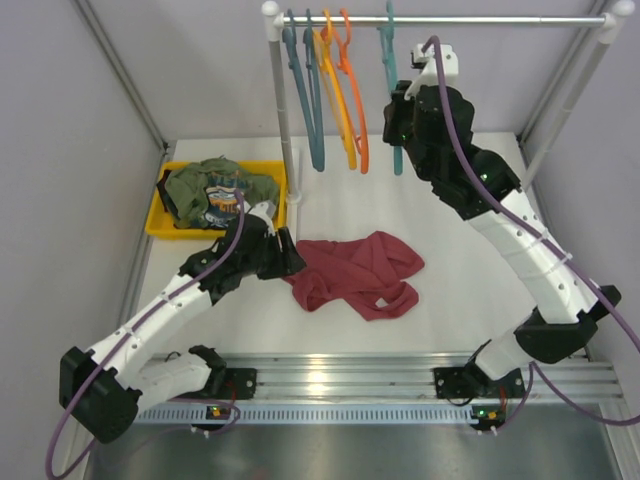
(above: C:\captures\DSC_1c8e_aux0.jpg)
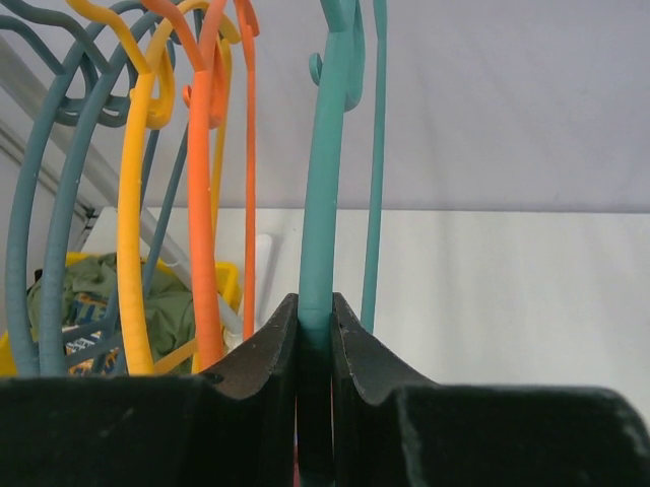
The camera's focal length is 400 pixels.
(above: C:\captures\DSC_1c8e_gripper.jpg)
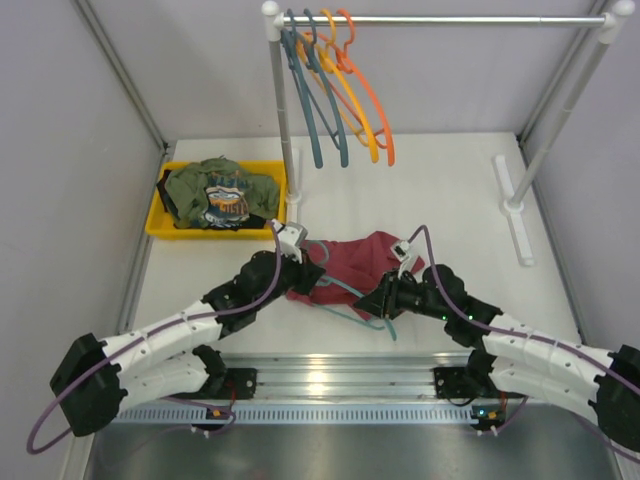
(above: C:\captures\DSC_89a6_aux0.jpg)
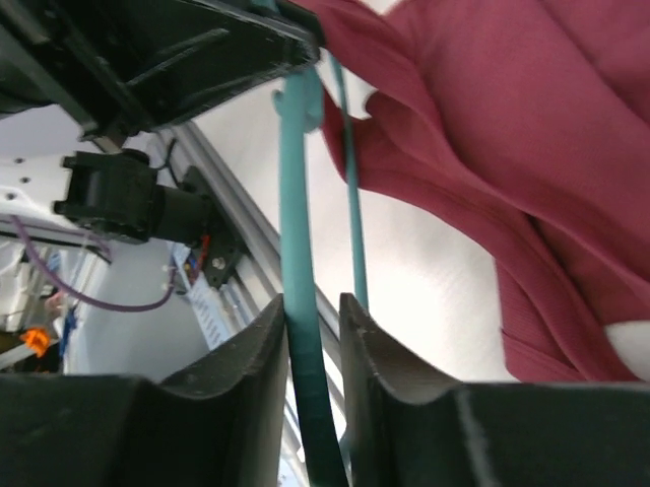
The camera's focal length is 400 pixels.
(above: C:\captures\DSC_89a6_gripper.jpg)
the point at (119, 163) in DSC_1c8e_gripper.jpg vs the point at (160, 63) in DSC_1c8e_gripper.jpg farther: point at (119, 163) in DSC_1c8e_gripper.jpg
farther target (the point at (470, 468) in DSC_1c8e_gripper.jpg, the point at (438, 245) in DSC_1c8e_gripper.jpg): point at (438, 245) in DSC_1c8e_gripper.jpg
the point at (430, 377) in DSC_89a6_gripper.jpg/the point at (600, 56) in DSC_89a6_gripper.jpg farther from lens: point at (600, 56) in DSC_89a6_gripper.jpg
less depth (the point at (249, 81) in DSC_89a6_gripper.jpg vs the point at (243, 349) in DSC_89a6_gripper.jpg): point at (243, 349) in DSC_89a6_gripper.jpg
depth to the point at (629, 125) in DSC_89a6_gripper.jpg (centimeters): 16
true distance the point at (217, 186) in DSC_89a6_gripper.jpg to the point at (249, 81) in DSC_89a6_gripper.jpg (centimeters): 33
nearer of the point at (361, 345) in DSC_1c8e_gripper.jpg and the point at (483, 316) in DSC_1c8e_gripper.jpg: point at (361, 345) in DSC_1c8e_gripper.jpg
